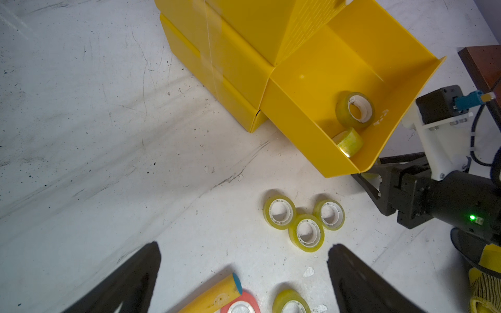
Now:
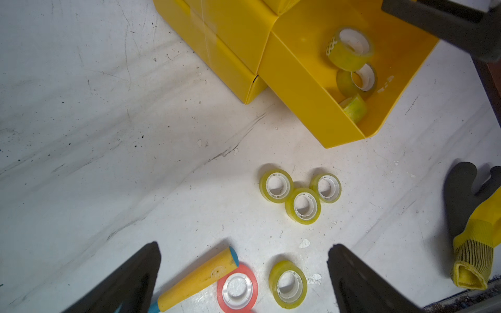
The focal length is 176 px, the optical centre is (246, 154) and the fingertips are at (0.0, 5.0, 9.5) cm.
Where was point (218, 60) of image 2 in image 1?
[225, 95]
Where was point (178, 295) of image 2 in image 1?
out of view
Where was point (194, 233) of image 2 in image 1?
[199, 258]
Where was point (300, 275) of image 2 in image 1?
[304, 305]
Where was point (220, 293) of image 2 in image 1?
out of view
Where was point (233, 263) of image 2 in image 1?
[236, 290]
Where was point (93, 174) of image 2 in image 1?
[108, 198]
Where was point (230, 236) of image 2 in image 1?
[234, 262]
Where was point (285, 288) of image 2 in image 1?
out of view
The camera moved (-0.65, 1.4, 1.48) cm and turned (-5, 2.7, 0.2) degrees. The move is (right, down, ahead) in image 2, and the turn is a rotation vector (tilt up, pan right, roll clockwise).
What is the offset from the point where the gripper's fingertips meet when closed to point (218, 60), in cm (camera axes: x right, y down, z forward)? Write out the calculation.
In image 1: (225, 95)
Lens distortion: small, but non-square pixels can throw off triangulation
Depth ≈ 24.2 cm
Right of the camera ≈ -3.8 cm
Down from the camera ≈ -12.0 cm
From the fingertips = (right, down, depth) - fingertips = (-3.8, -12.0, 24.2) - (0.0, 5.0, 9.5) = (-3.8, -17.0, 14.7) cm
Between the fingers? no
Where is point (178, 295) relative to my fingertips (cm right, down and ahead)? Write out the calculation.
In image 1: out of view, so can't triangulate
Depth ≈ 20.7 cm
Right of the camera ≈ -8.0 cm
Down from the camera ≈ 15.6 cm
From the fingertips = (right, down, depth) - fingertips = (-8.0, 15.6, 20.7) - (0.0, 5.0, 9.5) = (-8.0, 10.6, 11.2) cm
Between the fingers? no
